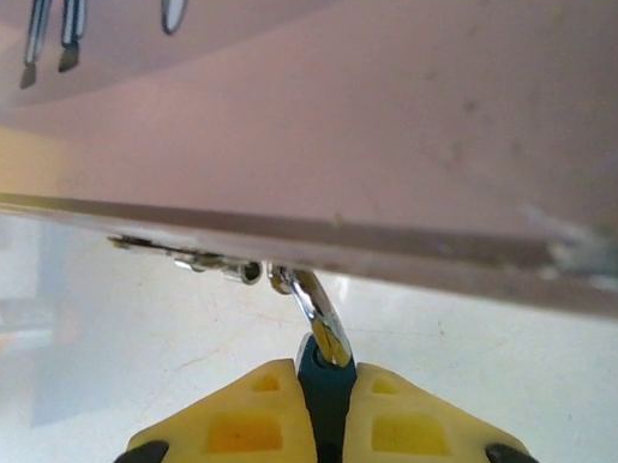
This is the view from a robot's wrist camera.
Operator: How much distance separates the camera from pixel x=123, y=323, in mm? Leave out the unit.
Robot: 219
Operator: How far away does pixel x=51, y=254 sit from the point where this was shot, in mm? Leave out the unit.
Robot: 283
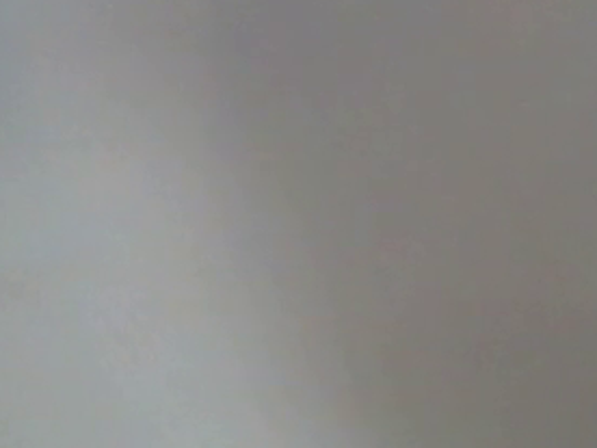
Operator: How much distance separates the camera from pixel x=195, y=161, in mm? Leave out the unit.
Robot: 206
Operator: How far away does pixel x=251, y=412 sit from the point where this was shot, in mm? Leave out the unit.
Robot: 174
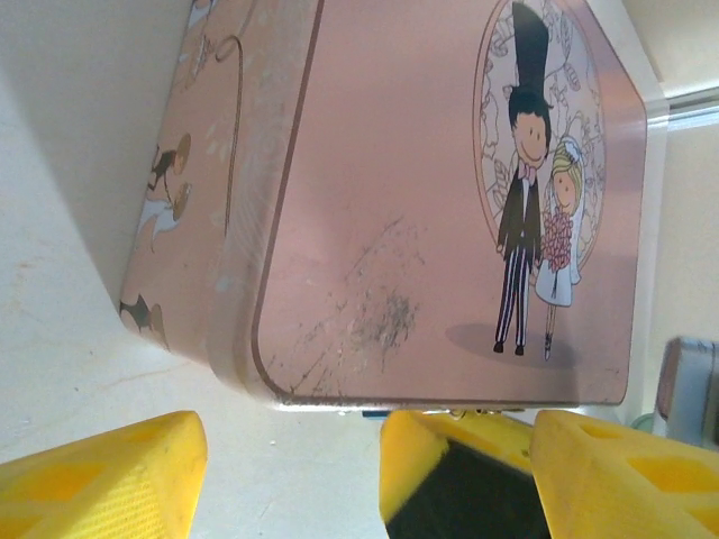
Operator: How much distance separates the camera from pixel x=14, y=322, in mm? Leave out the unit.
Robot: 124
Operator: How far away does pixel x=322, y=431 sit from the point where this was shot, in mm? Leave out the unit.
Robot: 204
